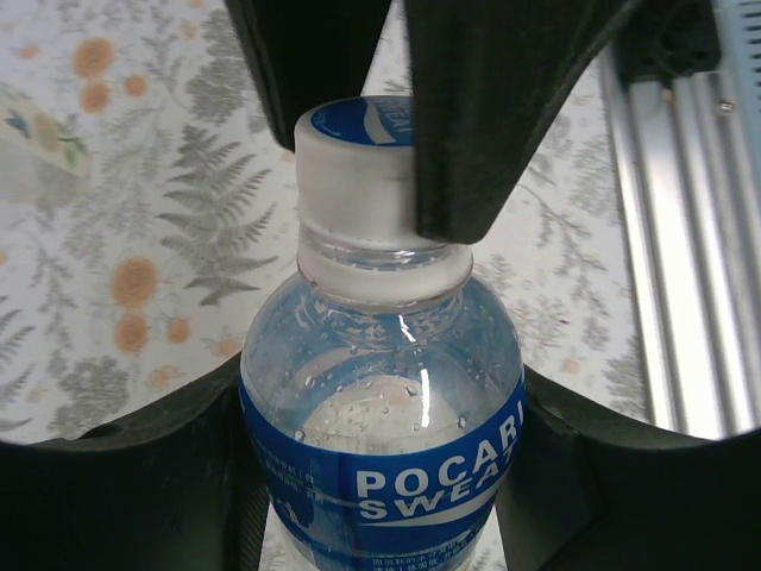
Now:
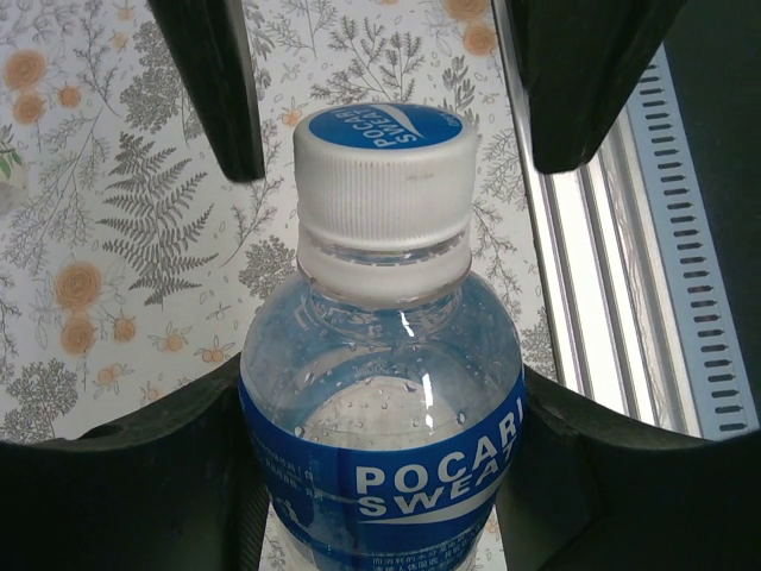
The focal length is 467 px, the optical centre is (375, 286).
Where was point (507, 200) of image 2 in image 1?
[596, 214]
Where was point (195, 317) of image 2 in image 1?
[251, 321]
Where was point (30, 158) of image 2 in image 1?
[94, 148]
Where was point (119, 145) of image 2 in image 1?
[182, 137]
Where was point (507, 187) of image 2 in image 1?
[597, 199]
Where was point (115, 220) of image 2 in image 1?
[174, 215]
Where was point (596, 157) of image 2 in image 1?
[702, 170]
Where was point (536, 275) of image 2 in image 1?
[627, 297]
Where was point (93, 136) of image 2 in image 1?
[156, 126]
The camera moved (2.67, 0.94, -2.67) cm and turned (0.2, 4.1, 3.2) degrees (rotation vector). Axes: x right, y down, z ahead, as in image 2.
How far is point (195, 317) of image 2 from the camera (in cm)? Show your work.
In image 1: (251, 321)
Lens distortion: small
With the camera's turn undone = (251, 321) rotated by (-0.2, -4.1, -3.2) degrees = (217, 331)
Shift in x = 217 - 195 = 22 px
Pixels from centre = 217 - 375 = -158 px
Depth = (focal length * move right - pixels from centre * move ahead) / shift = (467 * 2.67 - (-158) * (-2.67)) / 22 = (1246.89 - 421.86) / 22 = 825.03 / 22 = 37.5 cm
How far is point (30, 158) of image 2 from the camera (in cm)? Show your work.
In image 1: (94, 148)
Lens distortion: small
With the camera's turn undone = (94, 148) rotated by (-0.2, -4.1, -3.2) degrees = (39, 161)
Shift in x = 39 - 30 = 9 px, too small to triangulate
Depth by eye ~ 40.6 cm
